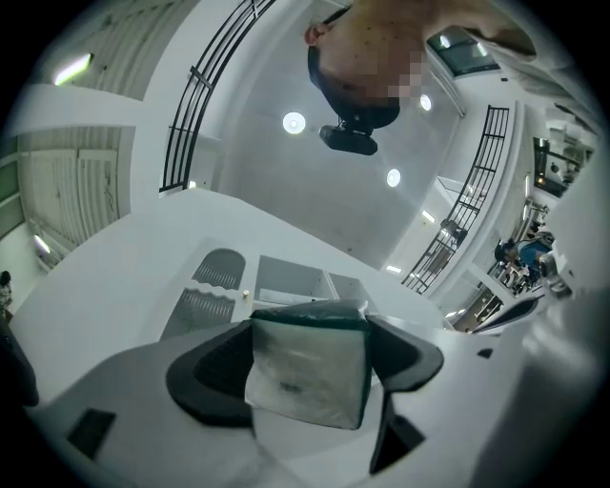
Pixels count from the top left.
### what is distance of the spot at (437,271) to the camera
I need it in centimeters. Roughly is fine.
304 centimeters

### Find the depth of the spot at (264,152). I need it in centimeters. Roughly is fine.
301 centimeters

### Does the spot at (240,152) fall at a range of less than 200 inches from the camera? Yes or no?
Yes

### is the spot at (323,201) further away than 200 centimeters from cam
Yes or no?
Yes

